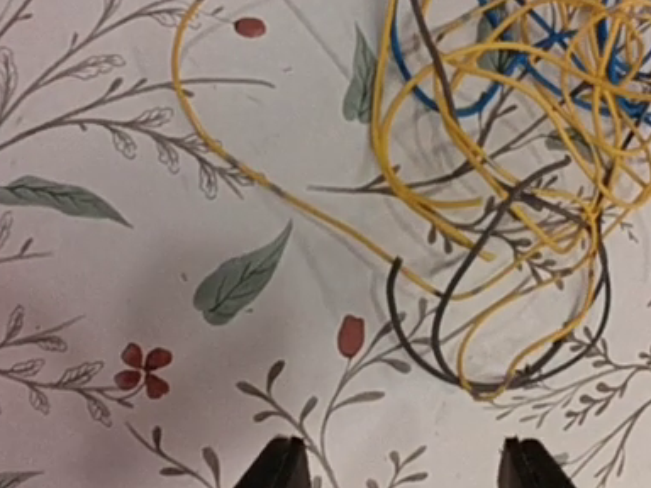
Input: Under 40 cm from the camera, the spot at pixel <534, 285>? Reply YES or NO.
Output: YES
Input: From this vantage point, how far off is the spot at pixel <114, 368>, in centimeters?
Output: 13.7 cm
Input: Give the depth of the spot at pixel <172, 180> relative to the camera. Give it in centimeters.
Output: 13.8 cm
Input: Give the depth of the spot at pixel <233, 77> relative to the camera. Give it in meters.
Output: 0.141 m
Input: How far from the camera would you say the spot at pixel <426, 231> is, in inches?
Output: 6.2 in
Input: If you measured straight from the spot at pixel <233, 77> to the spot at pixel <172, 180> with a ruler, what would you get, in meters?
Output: 0.030 m
